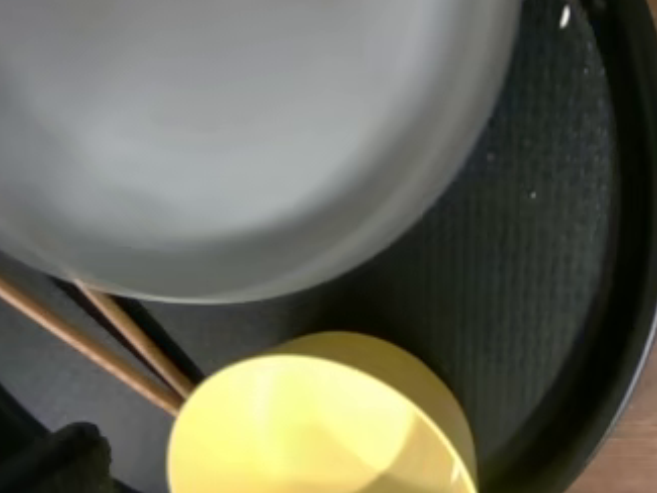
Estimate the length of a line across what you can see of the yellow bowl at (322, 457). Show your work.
Physical size ≈ 11.0 cm
Opposite edges: (168, 459), (474, 459)
Size in the image = 474 − 168 = 306 px
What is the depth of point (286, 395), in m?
0.262
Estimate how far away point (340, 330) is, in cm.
26.5
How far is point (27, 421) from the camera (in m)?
0.323
